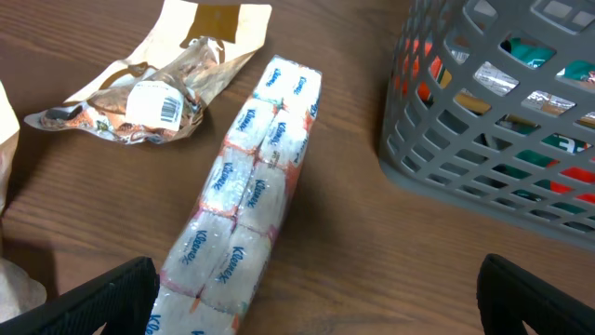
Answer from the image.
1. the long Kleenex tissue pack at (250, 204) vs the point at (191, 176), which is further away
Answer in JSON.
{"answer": "point at (191, 176)"}
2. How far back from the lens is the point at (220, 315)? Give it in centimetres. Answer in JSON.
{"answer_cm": 17.3}
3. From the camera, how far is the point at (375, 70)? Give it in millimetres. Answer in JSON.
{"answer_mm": 417}
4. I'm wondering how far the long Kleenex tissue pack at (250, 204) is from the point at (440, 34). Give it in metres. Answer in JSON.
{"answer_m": 0.174}
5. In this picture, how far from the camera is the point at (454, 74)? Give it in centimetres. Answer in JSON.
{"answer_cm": 19.3}
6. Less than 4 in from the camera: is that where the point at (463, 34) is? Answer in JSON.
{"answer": false}
